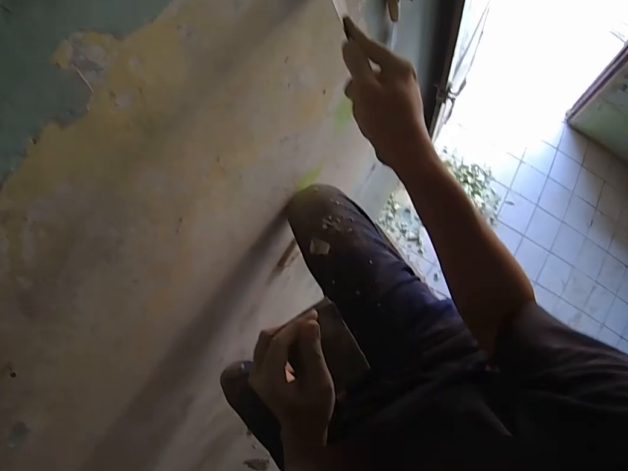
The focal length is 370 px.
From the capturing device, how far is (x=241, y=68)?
0.330 m

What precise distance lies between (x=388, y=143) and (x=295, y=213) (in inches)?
13.29

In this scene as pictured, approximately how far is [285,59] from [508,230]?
6.706ft

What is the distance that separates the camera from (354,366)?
39.5 centimetres

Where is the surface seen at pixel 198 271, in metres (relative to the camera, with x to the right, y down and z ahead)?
(-0.157, 0.051, 0.489)

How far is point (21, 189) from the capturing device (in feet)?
0.587

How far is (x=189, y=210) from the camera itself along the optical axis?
385mm

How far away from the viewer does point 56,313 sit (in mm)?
261

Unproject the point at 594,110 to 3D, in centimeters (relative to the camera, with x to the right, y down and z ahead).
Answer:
(165.5, -68.8, 162.5)

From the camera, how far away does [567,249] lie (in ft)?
6.318

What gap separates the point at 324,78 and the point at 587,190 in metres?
2.266

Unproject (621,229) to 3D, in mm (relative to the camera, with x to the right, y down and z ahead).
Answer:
(2046, 14, 1843)

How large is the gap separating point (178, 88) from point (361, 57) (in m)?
0.173

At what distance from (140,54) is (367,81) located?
19.8 cm

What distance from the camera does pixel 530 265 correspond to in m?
1.993

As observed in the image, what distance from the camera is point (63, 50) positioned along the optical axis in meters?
0.155

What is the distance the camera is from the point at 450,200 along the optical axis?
1.111ft
